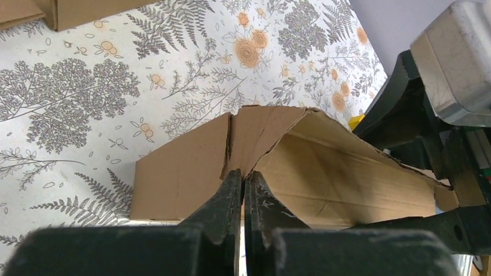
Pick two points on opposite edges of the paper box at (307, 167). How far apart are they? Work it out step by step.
Real size ≈ 24.5 cm
Endpoints: (139, 160), (418, 172)
Size in the image = sqrt((418 - 139)^2 + (172 - 160)^2) = 279 px
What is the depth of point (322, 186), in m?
0.186
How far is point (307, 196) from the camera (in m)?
0.180
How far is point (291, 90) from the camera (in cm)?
47.5
